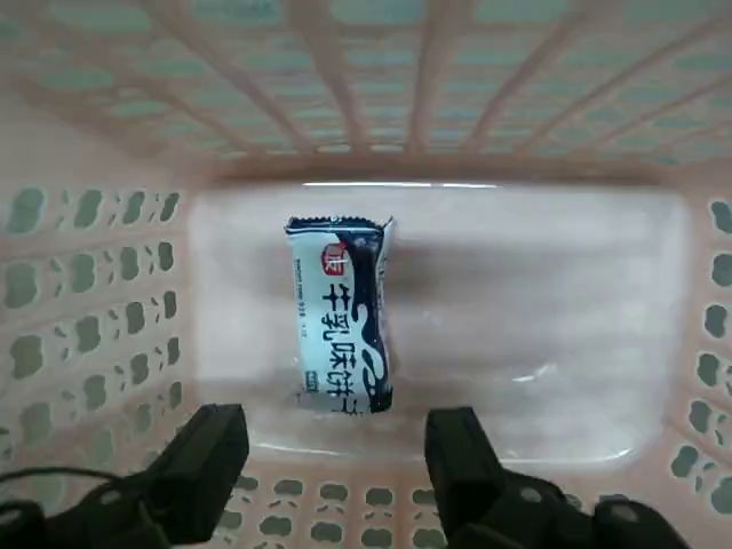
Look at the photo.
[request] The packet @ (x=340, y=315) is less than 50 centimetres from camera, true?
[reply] yes
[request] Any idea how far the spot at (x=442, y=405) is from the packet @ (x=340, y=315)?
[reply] 7.4 centimetres
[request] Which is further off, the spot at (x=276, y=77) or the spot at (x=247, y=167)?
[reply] the spot at (x=247, y=167)
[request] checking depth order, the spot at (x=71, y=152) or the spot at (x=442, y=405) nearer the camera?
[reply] the spot at (x=71, y=152)
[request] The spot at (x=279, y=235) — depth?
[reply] 21.3 centimetres
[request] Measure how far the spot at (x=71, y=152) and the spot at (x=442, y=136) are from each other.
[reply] 11.8 centimetres
